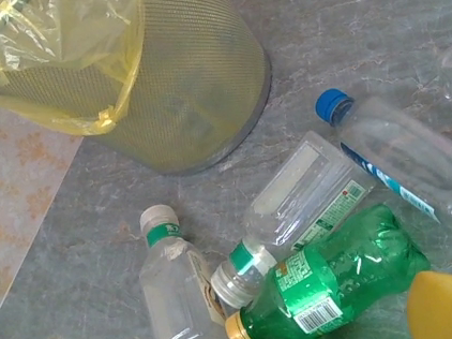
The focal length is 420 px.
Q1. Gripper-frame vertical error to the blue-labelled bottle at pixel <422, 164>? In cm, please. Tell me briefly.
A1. You'd move 7.8 cm down.

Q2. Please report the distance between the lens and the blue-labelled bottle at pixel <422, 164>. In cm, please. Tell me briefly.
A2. Close to 29.9 cm.

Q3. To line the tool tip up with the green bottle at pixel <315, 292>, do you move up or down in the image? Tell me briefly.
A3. Down, in the camera frame.

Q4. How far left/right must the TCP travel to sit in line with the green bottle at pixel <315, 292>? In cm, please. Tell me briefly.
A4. 8.3 cm right or so.

